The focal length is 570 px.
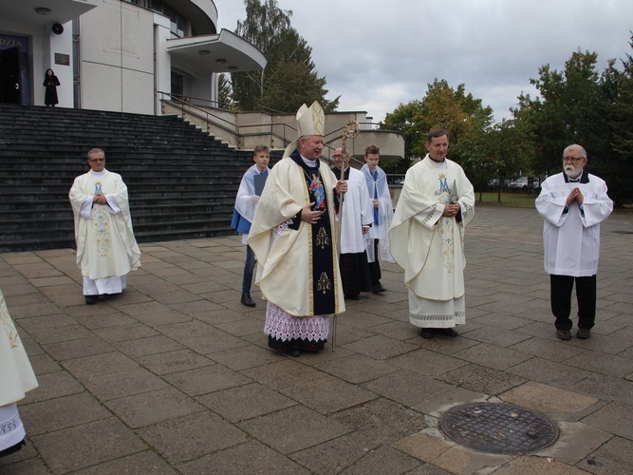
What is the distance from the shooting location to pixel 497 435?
3548 mm

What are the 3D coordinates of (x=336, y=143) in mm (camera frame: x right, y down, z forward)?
(692, -3249, 19911)

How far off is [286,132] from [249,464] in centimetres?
1898

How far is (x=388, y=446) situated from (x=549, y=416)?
1211mm

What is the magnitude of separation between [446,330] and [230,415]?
276 centimetres

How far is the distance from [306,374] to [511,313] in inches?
124

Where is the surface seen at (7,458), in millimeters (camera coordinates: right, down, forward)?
(-1730, 1234, 3193)

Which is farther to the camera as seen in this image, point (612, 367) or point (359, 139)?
point (359, 139)

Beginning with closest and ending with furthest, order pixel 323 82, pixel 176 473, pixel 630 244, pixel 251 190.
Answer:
pixel 176 473, pixel 251 190, pixel 630 244, pixel 323 82

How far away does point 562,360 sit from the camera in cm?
499

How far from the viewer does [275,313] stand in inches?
199

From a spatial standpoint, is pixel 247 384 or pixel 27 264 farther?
pixel 27 264

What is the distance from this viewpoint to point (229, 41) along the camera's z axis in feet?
82.1

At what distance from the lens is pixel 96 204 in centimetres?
711

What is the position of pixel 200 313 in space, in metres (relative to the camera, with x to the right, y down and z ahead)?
(-1.31, 0.85, 6.47)

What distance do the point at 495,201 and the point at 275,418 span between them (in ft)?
102

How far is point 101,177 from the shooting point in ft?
23.5

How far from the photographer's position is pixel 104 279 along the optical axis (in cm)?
699

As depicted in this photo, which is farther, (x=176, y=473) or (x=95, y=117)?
(x=95, y=117)

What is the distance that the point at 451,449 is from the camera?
336 centimetres

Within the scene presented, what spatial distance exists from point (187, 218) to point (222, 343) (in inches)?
331

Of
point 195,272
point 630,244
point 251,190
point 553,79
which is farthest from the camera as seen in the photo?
point 553,79

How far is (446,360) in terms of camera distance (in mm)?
4956
